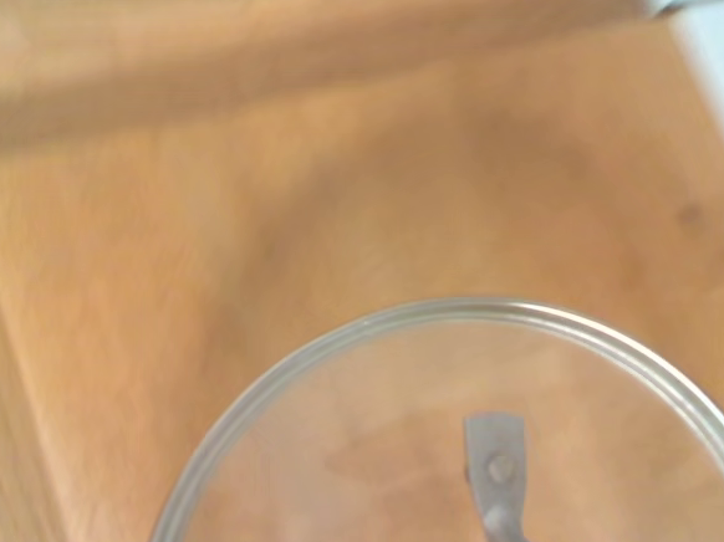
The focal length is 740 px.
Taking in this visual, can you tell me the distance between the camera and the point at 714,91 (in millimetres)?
298

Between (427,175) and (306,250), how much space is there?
0.169 ft

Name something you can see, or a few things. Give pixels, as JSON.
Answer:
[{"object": "round glass lid", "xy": [378, 477]}]

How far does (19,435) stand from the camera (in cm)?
21.0

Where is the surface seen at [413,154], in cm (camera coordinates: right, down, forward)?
(1.8, -4.1, 26.1)

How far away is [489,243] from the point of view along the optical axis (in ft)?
0.85

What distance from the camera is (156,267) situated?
0.758 feet

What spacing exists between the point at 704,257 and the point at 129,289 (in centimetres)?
20.3

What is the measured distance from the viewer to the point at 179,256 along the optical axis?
0.23 meters

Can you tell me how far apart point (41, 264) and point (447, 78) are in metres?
0.15

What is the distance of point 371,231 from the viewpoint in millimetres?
250

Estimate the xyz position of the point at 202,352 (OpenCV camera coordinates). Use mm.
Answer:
(-49, 25, 227)

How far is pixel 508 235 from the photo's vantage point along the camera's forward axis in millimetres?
261

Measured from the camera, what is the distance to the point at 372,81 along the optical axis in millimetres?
265

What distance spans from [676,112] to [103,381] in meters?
0.23
